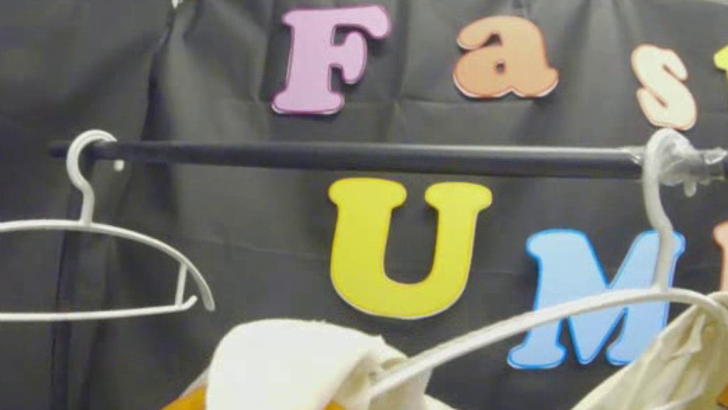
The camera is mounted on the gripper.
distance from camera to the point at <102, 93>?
Depth: 849 mm.

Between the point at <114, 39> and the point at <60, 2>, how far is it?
roughly 191 mm

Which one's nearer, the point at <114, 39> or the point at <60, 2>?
That would be the point at <60, 2>.

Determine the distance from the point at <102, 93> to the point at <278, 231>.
552 mm

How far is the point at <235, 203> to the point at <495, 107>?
Roughly 540 mm in a straight line.

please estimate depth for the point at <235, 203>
About 813 mm.

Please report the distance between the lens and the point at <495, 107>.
817 mm from the camera.

